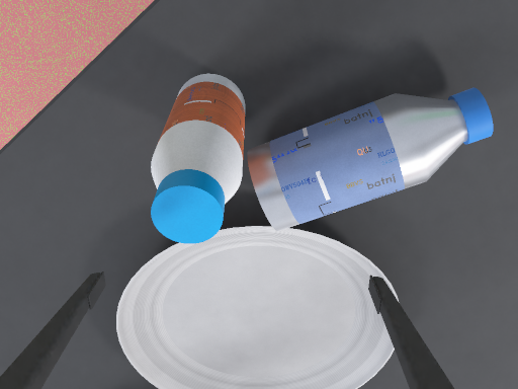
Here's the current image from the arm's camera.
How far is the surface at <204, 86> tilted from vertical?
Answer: approximately 0°
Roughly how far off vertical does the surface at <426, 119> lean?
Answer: approximately 36°
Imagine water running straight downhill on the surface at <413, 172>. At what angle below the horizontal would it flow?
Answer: approximately 13°
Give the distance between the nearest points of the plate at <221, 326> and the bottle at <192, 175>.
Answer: approximately 56 millimeters
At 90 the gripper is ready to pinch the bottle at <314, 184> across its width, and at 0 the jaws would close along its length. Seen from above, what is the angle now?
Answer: approximately 23°
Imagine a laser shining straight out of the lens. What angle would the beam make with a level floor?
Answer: approximately 57°
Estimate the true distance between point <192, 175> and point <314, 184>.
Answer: approximately 90 millimeters
